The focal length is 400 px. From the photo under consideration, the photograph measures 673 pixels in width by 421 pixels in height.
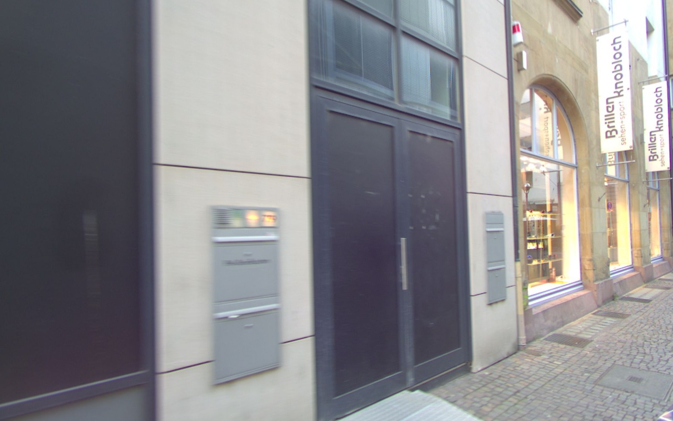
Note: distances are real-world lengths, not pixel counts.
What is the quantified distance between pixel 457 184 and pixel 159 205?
109 inches

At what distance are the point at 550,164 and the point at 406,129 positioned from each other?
5608 millimetres

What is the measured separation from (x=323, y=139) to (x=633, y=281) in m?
9.18

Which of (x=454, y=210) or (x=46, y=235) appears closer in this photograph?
(x=46, y=235)

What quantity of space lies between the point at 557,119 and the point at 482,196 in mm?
4457

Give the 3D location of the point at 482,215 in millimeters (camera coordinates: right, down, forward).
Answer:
(1526, 49, 4162)

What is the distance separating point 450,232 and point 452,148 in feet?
2.63

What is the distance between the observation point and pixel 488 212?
4212mm

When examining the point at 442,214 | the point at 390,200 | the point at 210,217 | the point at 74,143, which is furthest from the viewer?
the point at 442,214

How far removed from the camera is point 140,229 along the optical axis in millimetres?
2029

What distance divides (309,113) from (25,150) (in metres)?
1.54

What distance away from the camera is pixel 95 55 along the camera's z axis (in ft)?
6.41

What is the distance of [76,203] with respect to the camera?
1.84m

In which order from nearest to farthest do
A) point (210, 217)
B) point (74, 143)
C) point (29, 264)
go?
point (29, 264)
point (74, 143)
point (210, 217)

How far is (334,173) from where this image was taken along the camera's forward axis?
289cm

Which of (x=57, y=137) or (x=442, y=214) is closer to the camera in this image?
(x=57, y=137)

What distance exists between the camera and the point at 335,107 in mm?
2911

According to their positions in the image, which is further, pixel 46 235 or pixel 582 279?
pixel 582 279

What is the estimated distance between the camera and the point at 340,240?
2.90 metres

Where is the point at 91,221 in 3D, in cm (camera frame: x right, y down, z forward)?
(-112, 5, 188)

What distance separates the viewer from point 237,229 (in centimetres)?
232

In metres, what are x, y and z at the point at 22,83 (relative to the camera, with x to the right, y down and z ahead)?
(-1.31, -0.51, 1.74)

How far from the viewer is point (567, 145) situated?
7.53 meters
